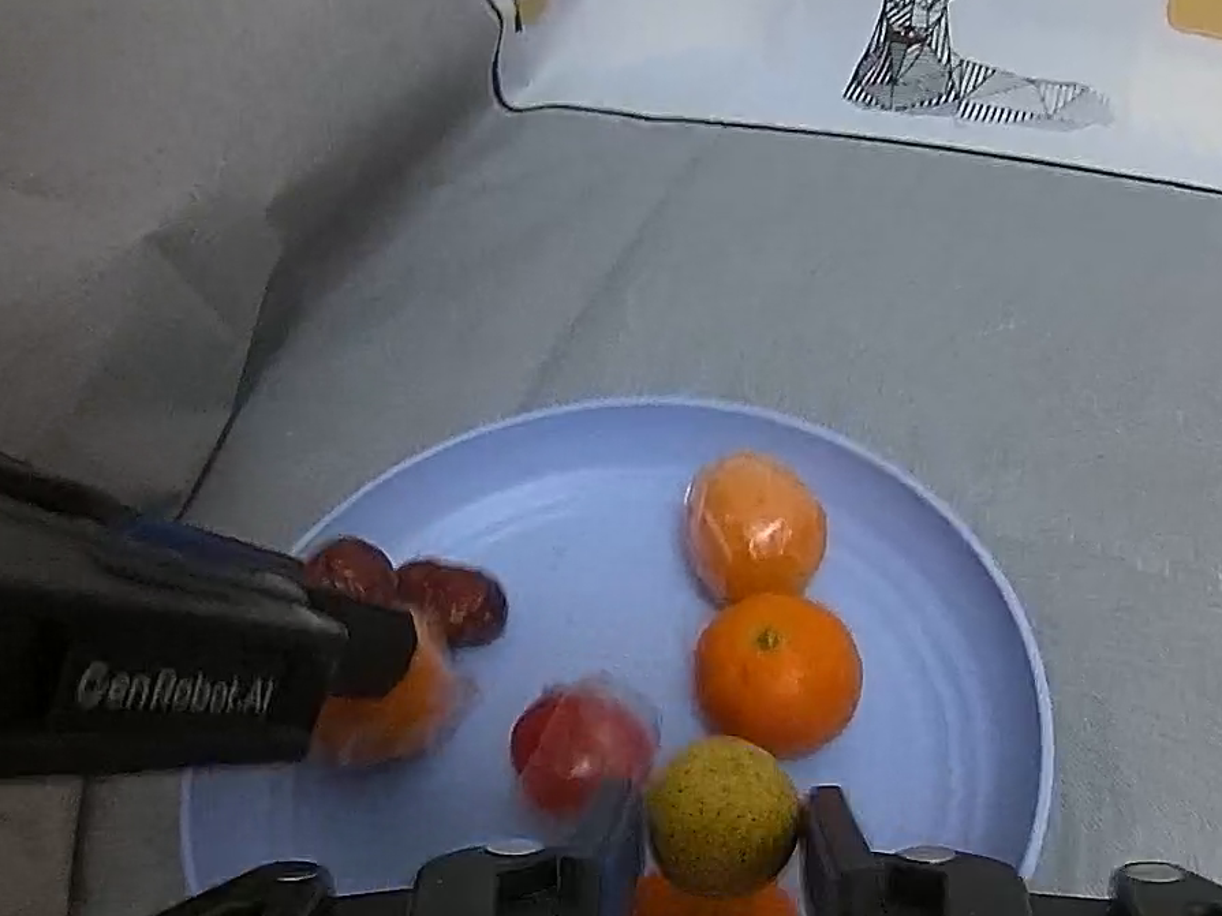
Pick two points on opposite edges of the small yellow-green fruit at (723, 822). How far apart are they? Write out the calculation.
Physical span: about 2.2 cm
Edges: (712, 738), (734, 896)
Span in pixels = sqrt((734 - 712)^2 + (896 - 738)^2) = 160 px
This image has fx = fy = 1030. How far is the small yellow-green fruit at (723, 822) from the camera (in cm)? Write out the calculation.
Depth = focal length * physical span / span in pixels = 1030 * 2.2 / 160 = 14.2 cm
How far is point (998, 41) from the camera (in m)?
0.431
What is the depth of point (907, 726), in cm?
22.4
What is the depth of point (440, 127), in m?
0.398
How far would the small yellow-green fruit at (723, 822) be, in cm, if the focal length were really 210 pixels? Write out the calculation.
Depth = focal length * physical span / span in pixels = 210 * 2.2 / 160 = 2.9 cm
